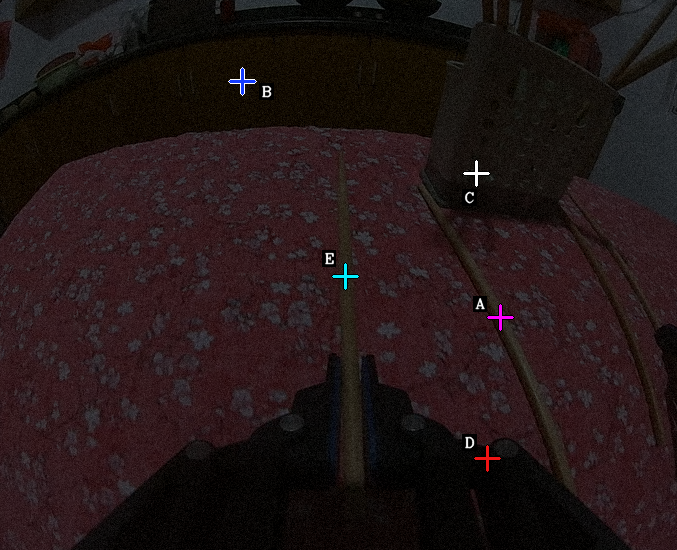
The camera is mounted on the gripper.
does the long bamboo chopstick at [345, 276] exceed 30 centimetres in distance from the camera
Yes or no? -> no
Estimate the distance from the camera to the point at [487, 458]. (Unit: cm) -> 5.9 centimetres
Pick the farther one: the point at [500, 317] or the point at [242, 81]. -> the point at [242, 81]
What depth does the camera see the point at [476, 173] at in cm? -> 19.7 centimetres
